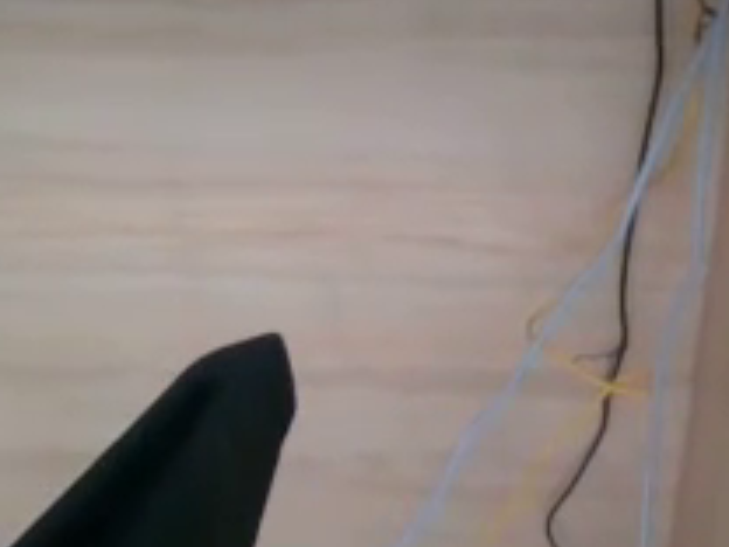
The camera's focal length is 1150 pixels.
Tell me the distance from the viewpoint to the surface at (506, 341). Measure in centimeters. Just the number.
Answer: 98.8
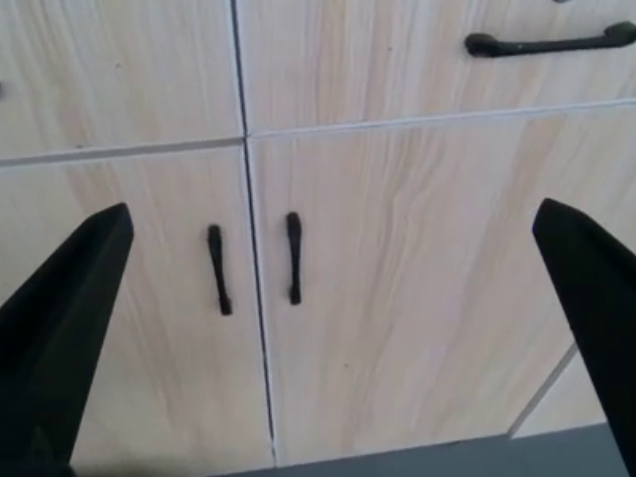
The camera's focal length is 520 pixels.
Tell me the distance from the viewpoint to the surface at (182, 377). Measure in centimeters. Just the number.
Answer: 74.1
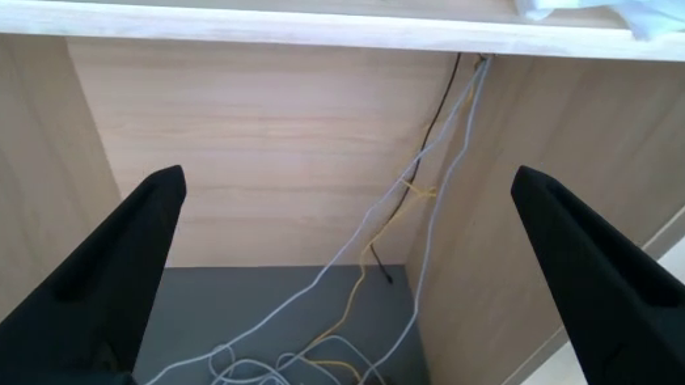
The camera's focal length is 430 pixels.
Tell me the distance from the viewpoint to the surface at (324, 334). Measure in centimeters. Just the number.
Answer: 110.1
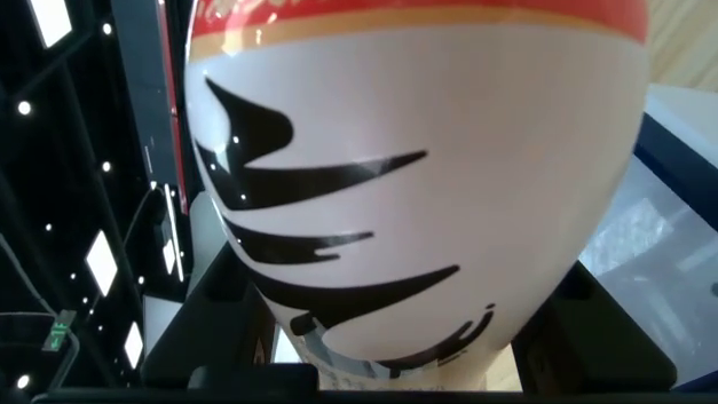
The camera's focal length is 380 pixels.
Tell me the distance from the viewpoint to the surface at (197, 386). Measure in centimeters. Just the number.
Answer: 6.2
